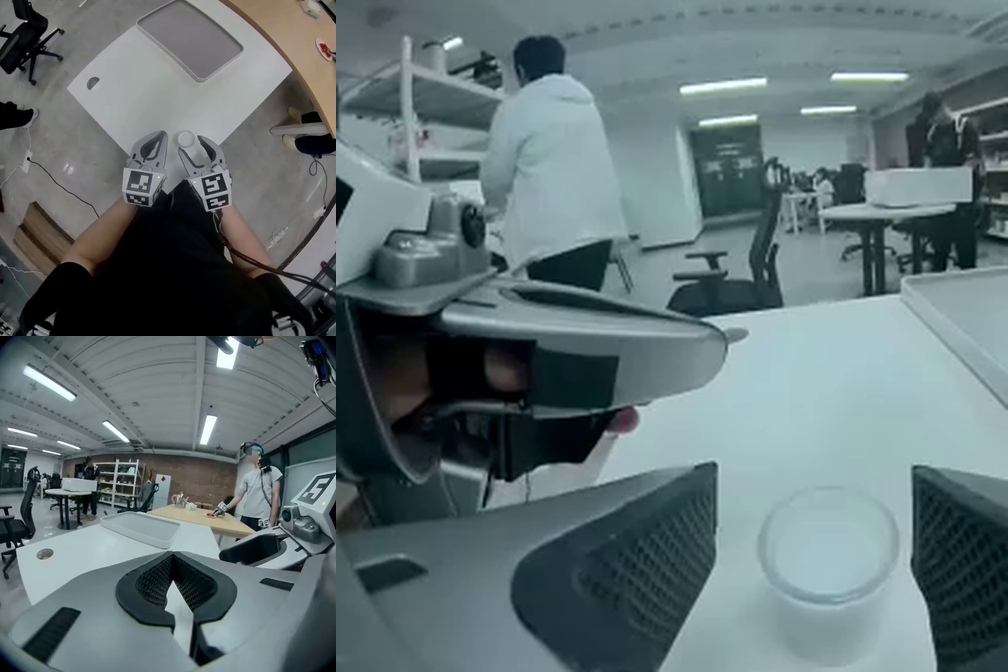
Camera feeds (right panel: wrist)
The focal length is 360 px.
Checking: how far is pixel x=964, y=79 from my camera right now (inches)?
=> 133.1 in, roughly.
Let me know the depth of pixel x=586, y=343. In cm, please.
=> Close to 12.2 cm.
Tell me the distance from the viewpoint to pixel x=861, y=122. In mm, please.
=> I'd estimate 4577 mm.
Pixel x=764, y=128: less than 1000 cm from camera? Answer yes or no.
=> yes
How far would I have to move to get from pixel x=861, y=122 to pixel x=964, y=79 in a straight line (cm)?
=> About 183.7 cm apart.
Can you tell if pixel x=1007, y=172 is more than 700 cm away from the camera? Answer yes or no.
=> no
